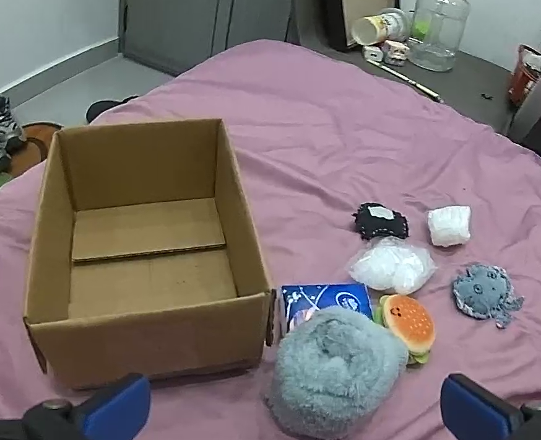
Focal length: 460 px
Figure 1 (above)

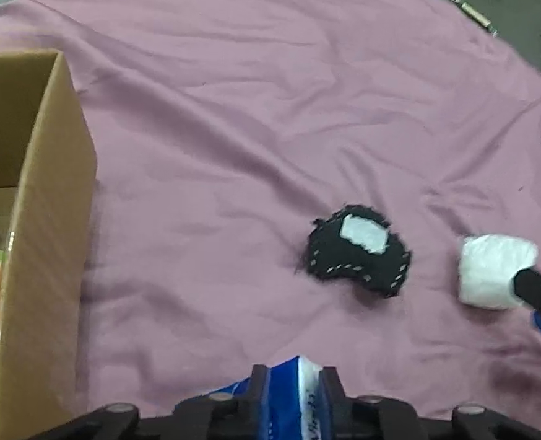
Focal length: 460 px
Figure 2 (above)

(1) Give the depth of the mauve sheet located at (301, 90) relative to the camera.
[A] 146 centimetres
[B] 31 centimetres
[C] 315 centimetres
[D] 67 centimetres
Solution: [B]
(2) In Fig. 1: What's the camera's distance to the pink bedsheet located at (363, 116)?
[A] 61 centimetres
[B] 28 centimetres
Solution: [A]
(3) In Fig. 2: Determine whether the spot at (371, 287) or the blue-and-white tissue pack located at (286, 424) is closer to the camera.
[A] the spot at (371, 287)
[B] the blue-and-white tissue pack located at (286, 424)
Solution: [B]
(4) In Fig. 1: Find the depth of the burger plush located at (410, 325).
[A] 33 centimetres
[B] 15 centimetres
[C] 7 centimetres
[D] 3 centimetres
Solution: [A]
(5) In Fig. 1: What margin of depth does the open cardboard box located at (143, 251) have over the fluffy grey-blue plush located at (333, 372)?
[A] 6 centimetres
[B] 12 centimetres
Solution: [B]
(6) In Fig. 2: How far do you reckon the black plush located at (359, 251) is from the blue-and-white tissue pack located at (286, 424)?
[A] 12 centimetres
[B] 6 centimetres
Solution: [A]
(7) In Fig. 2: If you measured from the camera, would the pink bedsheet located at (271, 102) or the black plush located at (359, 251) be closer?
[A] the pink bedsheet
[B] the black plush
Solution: [B]
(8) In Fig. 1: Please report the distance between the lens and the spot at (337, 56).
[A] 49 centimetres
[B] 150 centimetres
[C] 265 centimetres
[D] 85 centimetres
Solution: [D]
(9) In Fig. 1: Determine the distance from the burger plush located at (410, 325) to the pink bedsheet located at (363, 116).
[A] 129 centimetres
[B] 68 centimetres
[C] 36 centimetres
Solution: [C]
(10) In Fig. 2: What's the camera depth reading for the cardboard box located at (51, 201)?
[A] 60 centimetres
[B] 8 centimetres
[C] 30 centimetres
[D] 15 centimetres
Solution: [D]
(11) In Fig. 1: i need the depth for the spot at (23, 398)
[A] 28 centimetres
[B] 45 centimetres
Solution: [A]
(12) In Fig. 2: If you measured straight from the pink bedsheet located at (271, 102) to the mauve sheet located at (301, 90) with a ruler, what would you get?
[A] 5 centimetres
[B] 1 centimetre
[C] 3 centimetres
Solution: [C]
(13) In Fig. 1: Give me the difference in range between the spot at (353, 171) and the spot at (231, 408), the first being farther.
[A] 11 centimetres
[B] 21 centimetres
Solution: [B]
